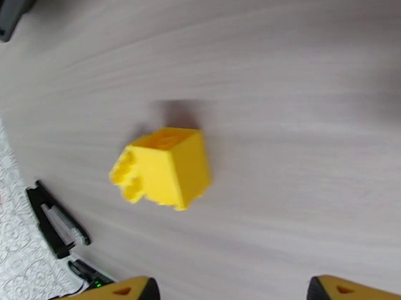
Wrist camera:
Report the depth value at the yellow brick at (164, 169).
7 in
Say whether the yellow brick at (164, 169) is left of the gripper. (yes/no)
yes
